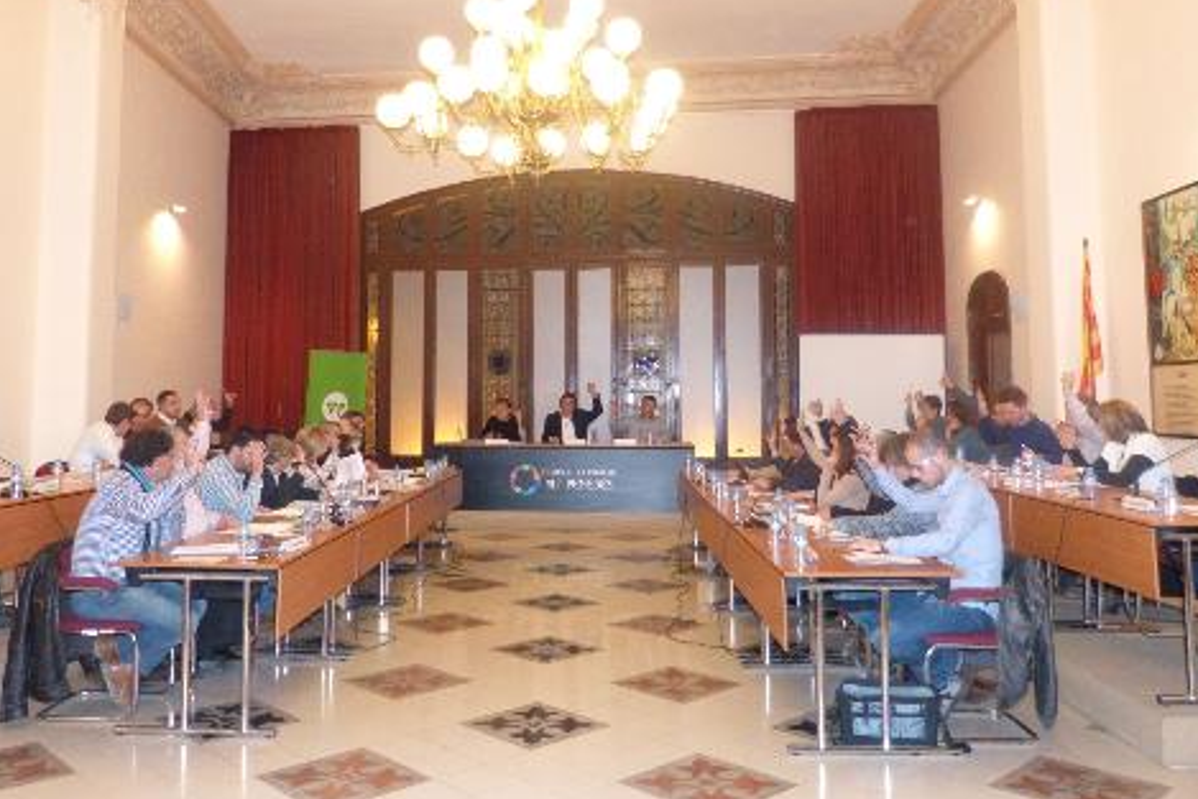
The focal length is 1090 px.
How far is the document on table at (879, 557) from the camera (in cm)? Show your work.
Opposite edges: (846, 556), (923, 561)
Physical span ~ 28.5 cm
Span in pixels = sqrt((923 - 846)**2 + (561 - 556)**2) = 77 px
Distance from the camera = focal length * physical span / span in pixels = 1090 * 28.5 / 77 = 403.4 cm
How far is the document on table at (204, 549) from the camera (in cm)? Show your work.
Opposite edges: (171, 550), (239, 549)
Physical span ~ 26.3 cm
Span in pixels = sqrt((239 - 171)**2 + (550 - 549)**2) = 68 px
Distance from the camera = focal length * physical span / span in pixels = 1090 * 26.3 / 68 = 421.6 cm
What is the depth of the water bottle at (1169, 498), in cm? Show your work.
Opposite edges: (1165, 476), (1178, 514)
Physical span ~ 15.6 cm
Span in pixels = sqrt((1178 - 1165)**2 + (514 - 476)**2) = 40 px
Distance from the camera = focal length * physical span / span in pixels = 1090 * 15.6 / 40 = 425.1 cm
